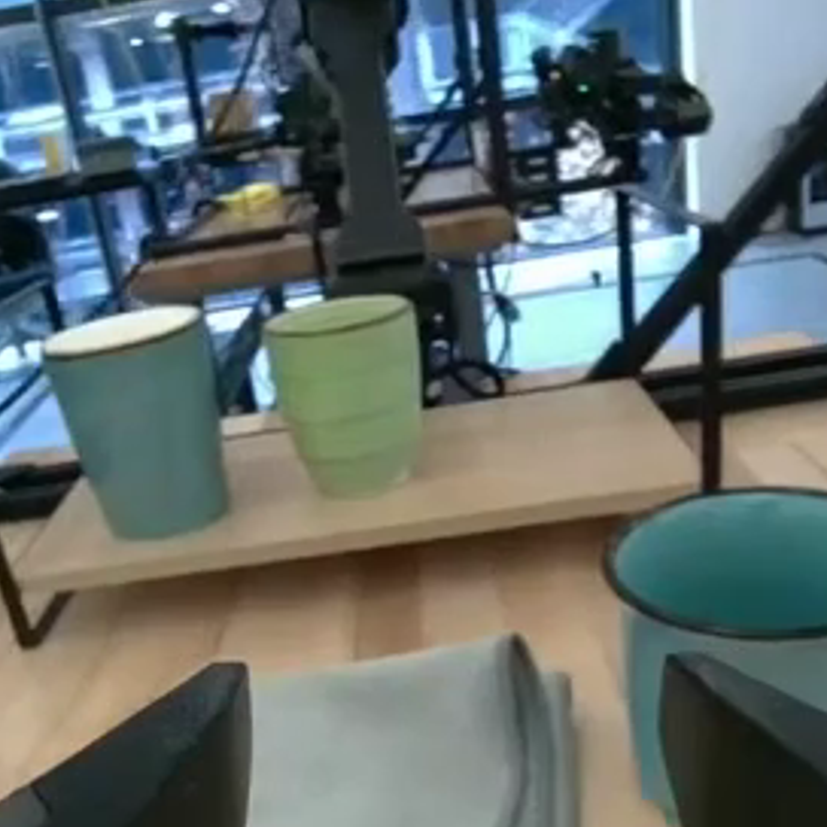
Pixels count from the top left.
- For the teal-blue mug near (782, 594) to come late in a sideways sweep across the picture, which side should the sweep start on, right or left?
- Left
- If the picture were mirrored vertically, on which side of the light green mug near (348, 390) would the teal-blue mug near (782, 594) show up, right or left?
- Right
